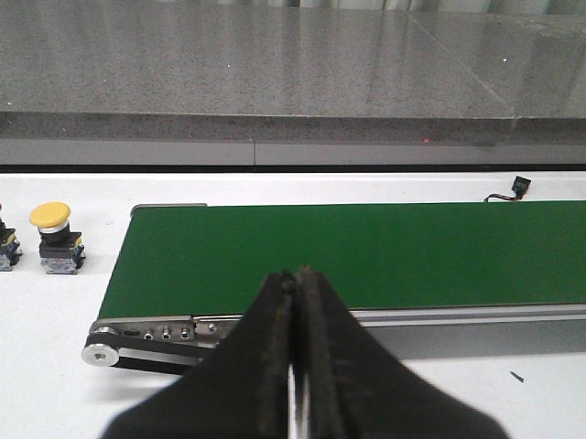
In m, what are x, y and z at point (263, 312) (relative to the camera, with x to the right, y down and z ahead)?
(-0.006, 0.022, 0.089)

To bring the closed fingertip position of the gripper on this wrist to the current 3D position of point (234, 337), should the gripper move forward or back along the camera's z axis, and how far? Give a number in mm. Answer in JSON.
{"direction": "back", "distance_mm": 37}

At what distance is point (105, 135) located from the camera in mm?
622

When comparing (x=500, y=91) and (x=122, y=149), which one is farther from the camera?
(x=500, y=91)

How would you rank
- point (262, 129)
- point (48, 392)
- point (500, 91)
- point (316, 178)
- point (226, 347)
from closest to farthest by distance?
1. point (226, 347)
2. point (48, 392)
3. point (262, 129)
4. point (316, 178)
5. point (500, 91)

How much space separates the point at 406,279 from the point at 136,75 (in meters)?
0.530

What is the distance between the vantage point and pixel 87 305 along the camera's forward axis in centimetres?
46.3

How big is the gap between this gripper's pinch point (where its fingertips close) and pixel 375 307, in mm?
286

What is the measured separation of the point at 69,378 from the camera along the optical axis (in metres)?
0.396

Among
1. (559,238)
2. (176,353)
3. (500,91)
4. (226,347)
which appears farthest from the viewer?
(500,91)

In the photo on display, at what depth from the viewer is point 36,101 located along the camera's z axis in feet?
2.024

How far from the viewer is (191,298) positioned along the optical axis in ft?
1.262

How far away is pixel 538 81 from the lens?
2.539ft

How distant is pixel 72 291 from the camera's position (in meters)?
0.477

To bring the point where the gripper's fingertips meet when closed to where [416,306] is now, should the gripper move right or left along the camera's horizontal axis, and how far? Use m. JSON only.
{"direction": "right", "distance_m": 0.106}

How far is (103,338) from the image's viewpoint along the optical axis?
345 millimetres

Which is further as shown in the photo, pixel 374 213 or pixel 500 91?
pixel 500 91

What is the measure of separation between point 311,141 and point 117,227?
0.949ft

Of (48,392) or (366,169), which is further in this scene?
(366,169)

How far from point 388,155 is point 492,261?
11.01 inches

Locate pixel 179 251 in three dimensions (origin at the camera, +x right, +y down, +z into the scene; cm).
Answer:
(-10.9, 4.9, 43.1)

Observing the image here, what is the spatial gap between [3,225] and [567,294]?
1.846 ft

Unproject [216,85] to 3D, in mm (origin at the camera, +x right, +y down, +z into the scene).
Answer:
(-119, -178, 697)

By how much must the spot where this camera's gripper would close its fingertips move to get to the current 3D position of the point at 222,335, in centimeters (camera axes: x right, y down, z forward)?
(-5.9, 7.9, 26.2)

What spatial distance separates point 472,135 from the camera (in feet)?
2.182

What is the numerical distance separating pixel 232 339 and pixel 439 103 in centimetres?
66.7

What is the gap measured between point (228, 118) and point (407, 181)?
280mm
